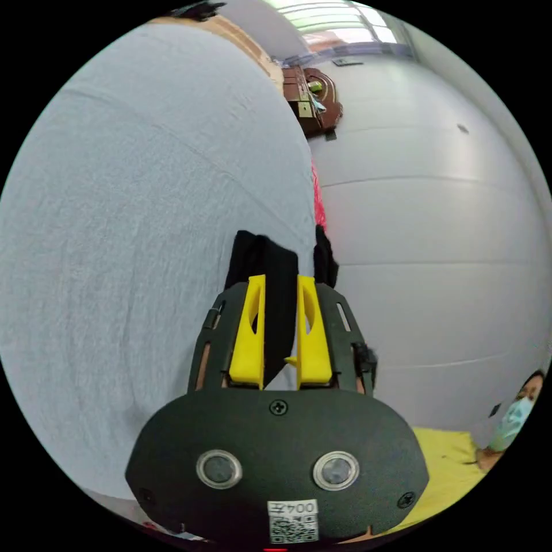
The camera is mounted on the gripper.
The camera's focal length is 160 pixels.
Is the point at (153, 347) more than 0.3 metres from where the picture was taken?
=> no
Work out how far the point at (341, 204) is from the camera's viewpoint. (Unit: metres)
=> about 0.970 metres
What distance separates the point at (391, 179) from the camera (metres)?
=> about 0.780 metres
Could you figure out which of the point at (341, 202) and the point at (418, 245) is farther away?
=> the point at (341, 202)
